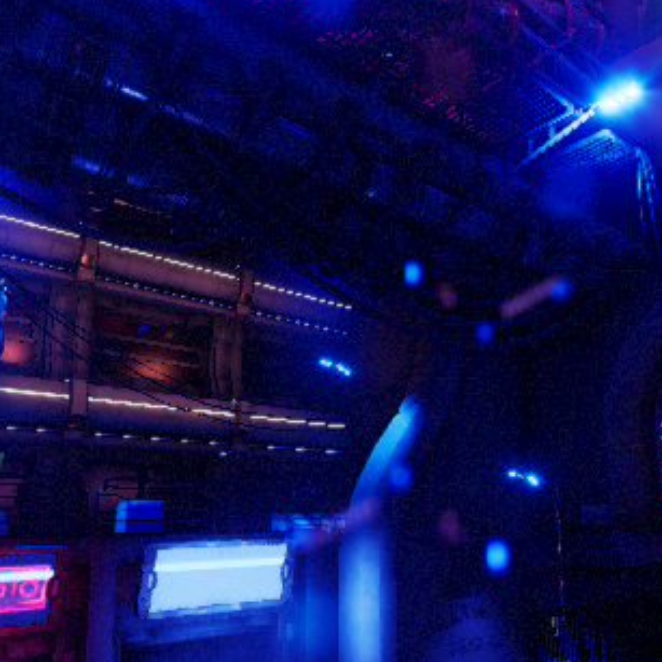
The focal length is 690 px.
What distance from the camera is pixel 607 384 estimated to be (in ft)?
63.6

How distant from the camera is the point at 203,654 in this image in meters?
16.4

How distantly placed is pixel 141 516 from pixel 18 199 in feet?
27.4

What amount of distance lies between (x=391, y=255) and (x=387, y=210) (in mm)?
983

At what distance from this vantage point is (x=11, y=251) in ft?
69.1

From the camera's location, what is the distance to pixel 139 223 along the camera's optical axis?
80.2 feet

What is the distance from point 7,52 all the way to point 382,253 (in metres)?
7.17

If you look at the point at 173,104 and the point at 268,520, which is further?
the point at 268,520

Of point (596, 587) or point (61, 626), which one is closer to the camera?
point (61, 626)

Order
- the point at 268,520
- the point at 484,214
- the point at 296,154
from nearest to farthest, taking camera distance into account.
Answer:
the point at 296,154 → the point at 484,214 → the point at 268,520

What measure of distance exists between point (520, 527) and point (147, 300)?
13759 millimetres

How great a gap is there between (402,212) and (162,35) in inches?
217

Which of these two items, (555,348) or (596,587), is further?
(555,348)

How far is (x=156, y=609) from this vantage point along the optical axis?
15095 millimetres

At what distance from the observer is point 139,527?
16.3 meters

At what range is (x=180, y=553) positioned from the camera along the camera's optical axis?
15.5 m

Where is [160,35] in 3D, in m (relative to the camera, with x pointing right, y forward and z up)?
(-2.47, 11.71, 4.46)

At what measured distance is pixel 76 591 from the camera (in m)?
14.7

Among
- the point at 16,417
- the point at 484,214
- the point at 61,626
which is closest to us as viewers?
the point at 61,626

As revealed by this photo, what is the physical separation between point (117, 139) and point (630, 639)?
1677 centimetres

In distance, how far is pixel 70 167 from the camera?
37.8 ft

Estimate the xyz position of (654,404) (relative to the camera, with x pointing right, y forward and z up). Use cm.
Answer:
(1040, 2061, -236)

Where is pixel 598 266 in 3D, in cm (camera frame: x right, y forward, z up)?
(765, 1887, 181)
